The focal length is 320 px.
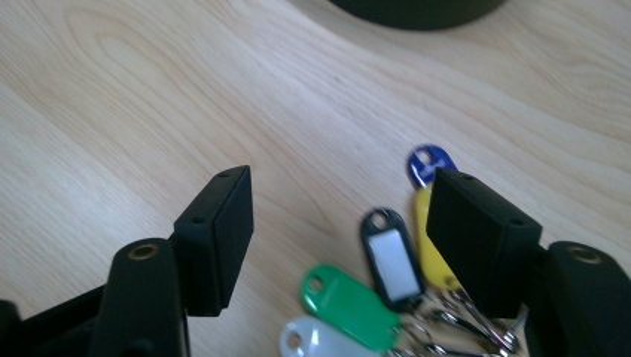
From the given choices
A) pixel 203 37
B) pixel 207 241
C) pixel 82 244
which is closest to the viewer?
pixel 207 241

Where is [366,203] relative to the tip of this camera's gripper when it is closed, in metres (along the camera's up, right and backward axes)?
(-0.005, 0.016, -0.041)

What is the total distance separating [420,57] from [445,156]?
55mm

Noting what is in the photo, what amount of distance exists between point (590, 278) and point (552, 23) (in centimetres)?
18.1

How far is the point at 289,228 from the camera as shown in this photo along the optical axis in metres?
0.149

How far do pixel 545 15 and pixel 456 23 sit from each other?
2.24 inches

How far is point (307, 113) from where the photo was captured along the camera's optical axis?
0.160 metres

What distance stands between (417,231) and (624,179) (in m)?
0.115

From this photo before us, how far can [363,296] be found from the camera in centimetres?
14.1

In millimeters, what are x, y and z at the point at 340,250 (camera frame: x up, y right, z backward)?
(-33, 12, -148)

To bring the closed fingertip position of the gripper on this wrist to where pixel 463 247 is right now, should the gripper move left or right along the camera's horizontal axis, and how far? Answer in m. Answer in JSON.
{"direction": "right", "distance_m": 0.030}

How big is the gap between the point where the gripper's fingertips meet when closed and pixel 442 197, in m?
0.034

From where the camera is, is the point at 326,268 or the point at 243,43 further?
the point at 243,43

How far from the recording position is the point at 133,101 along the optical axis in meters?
0.155

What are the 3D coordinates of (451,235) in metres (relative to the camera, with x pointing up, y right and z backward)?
(-0.016, 0.038, -0.090)

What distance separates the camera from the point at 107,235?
0.143m

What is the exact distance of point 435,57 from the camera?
0.170 meters

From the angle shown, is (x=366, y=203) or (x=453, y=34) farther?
(x=453, y=34)

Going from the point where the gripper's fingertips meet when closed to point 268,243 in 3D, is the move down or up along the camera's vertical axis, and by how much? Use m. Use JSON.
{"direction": "down", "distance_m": 0.023}

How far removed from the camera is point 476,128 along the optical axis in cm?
16.4

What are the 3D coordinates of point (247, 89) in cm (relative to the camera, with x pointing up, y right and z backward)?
(4.4, -3.3, -16.0)

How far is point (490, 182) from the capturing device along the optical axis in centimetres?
15.9

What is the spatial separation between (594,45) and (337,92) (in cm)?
14.8

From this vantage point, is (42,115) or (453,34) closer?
(42,115)

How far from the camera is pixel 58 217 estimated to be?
143mm

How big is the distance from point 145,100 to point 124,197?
47mm

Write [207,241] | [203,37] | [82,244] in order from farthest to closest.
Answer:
1. [203,37]
2. [82,244]
3. [207,241]
